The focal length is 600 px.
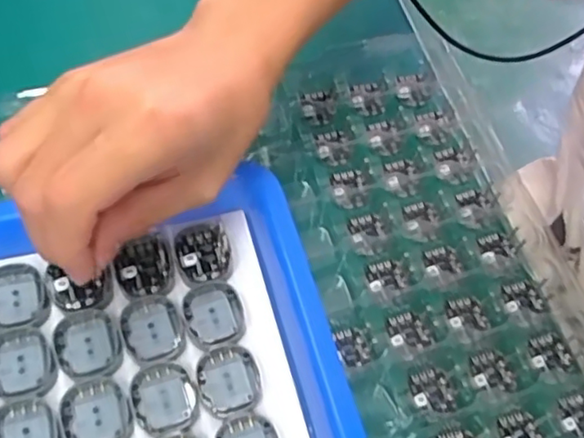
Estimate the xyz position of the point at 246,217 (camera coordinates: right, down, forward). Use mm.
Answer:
(-22, -1, 294)

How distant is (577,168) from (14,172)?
300mm

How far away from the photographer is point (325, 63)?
363mm

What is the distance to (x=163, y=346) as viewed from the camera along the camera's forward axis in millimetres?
254

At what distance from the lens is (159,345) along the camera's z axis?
0.26m

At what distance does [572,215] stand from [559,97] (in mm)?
1017

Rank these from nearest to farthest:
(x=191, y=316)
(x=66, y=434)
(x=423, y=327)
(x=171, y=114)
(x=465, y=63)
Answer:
(x=171, y=114) → (x=66, y=434) → (x=191, y=316) → (x=423, y=327) → (x=465, y=63)

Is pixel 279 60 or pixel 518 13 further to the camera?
pixel 518 13

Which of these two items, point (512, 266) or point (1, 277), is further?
point (512, 266)

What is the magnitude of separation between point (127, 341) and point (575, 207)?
0.871 ft

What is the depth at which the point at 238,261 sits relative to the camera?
11.03 inches

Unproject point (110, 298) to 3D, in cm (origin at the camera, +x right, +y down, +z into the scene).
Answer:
(-7.9, 3.5, 26.6)

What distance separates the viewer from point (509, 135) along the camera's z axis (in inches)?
49.26

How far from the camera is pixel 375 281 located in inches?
12.10

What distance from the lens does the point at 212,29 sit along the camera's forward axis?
0.26 m

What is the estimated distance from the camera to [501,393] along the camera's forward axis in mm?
280

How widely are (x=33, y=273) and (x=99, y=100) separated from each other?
96 mm

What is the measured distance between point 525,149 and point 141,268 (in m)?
1.12

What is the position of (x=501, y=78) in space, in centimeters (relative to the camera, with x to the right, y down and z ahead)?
(47.4, -31.8, 132.7)

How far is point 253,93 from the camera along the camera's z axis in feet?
0.81

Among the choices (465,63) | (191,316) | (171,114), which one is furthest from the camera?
(465,63)

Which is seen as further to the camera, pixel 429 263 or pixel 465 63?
pixel 465 63

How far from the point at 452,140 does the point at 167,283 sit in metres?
0.19
